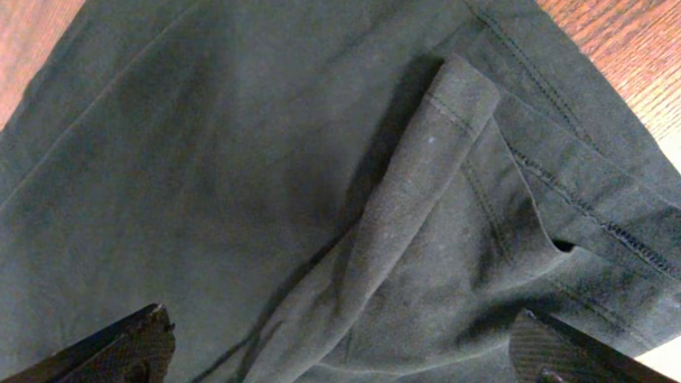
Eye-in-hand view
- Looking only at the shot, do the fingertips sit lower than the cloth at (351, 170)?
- yes
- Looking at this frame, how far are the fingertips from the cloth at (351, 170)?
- 4.9 in
